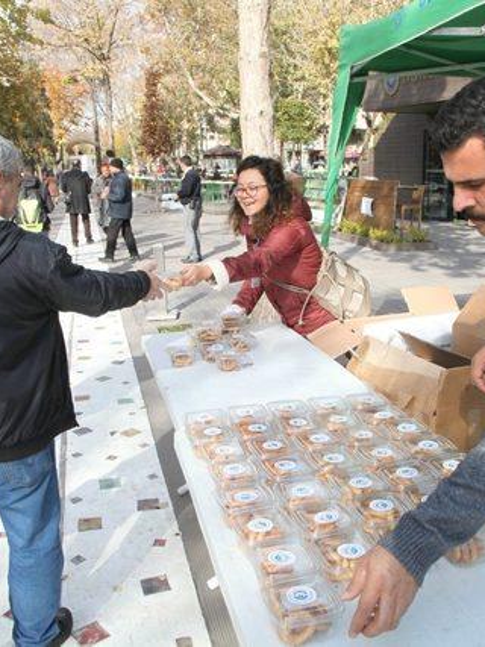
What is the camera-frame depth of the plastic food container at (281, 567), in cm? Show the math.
Opposite edges: (255, 564), (316, 564)
Actual size across the view ≈ 13.1 cm
Size in pixels = 316 - 255 = 61 px
Focal length ≈ 620 px
Depth = focal length * actual size / size in pixels = 620 * 13.1 / 61 = 133.1 cm
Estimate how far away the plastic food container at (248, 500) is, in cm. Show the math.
Opposite edges: (222, 504), (273, 497)
Actual size across the view ≈ 13.0 cm
Size in pixels = sqrt((273 - 222)^2 + (504 - 497)^2) = 51 px
Depth = focal length * actual size / size in pixels = 620 * 13.0 / 51 = 158.0 cm
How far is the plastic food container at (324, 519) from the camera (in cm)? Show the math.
Opposite edges: (297, 522), (349, 514)
Actual size across the view ≈ 12.4 cm
Size in pixels = sqrt((349 - 297)^2 + (522 - 514)^2) = 53 px
Depth = focal length * actual size / size in pixels = 620 * 12.4 / 53 = 145.1 cm
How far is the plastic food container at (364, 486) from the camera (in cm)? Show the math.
Opposite edges: (336, 486), (386, 486)
Actual size across the view ≈ 13.0 cm
Size in pixels = 386 - 336 = 50 px
Depth = focal length * actual size / size in pixels = 620 * 13.0 / 50 = 161.2 cm
